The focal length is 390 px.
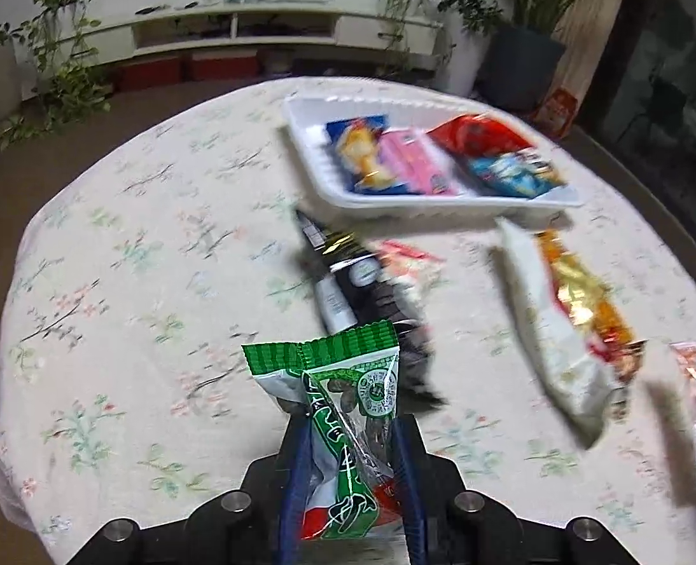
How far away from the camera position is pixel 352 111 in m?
0.453

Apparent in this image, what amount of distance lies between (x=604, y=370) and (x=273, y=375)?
0.218 metres

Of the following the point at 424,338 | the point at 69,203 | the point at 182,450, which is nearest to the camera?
the point at 182,450

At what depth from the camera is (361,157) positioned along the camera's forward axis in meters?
0.342

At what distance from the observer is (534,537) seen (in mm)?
60

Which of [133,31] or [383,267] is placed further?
[133,31]

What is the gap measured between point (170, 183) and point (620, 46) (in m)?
3.193

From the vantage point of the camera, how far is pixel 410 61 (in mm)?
2157

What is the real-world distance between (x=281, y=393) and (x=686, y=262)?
7.700 feet

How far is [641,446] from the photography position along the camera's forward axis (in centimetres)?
22.3

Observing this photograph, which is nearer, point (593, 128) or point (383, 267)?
point (383, 267)

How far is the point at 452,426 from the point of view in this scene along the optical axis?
221mm

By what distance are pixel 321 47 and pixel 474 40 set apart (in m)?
0.915

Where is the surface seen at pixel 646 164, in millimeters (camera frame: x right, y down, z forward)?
(2206, -968, 2222)

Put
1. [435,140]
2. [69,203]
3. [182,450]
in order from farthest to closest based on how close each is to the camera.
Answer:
[435,140] > [69,203] > [182,450]

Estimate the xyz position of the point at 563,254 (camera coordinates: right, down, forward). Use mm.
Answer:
(208, -32, 340)

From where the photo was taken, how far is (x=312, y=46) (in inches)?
78.74

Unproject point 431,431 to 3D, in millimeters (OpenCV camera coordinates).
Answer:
(50, 88, 217)

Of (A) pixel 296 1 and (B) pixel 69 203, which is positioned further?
(A) pixel 296 1

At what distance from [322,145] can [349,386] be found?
364 mm

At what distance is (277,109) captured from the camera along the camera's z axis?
490mm

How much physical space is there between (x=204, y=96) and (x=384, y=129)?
5.804 ft

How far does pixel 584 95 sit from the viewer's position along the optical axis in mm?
2192
